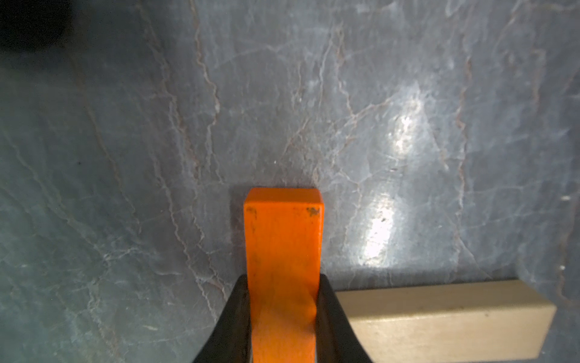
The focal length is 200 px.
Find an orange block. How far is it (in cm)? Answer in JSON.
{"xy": [282, 213], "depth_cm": 7.2}
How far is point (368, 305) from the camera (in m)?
0.09
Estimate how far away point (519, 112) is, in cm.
7.6
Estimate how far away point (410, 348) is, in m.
0.09
